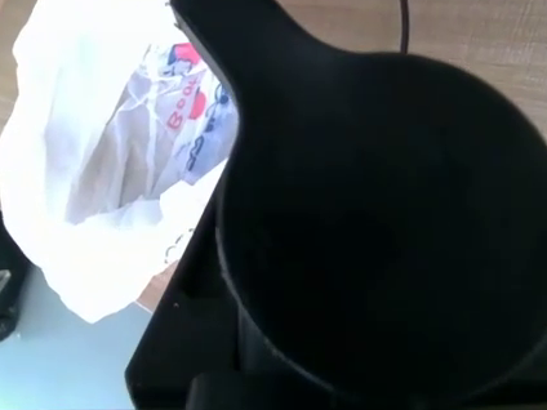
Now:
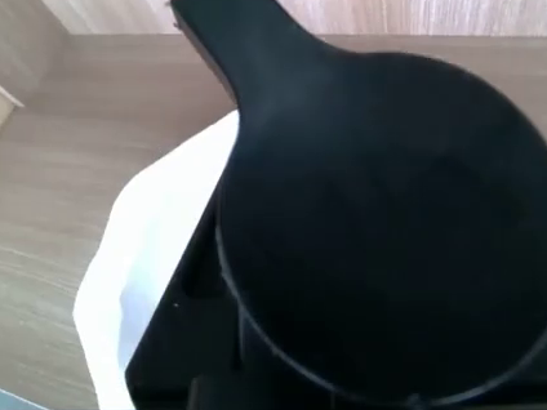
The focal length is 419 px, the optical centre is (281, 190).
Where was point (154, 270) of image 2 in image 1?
[69, 108]
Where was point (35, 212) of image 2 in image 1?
hidden
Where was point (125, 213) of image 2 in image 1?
[28, 53]
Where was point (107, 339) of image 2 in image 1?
[27, 164]
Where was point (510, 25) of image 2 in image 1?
out of view
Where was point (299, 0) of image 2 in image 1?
out of view
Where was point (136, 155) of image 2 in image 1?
hidden
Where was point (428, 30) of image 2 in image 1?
out of view
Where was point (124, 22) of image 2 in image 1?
out of view
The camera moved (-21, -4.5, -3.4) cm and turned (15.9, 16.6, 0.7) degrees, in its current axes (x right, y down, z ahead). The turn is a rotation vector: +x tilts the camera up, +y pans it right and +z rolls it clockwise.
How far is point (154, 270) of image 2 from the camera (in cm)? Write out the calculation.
In image 1: (69, 108)
Lens distortion: small
With the camera's turn undone = (69, 108) rotated by (-15.9, -16.6, -0.7) degrees = (-111, 225)
Disparity in x = -111 - 154 = -265 px
Pixels from centre = -111 - 281 = -392 px
Depth = (focal length * move right - pixels from centre * move ahead) / disparity = (419 * (-21) - (-392) * (-3.4)) / (-265) = (-8799 - 1332.8) / (-265) = -10131.8 / (-265) = 38.2 cm
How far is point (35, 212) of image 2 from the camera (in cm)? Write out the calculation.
In image 1: hidden, so can't triangulate
Depth by eye ≈ 51.0 cm
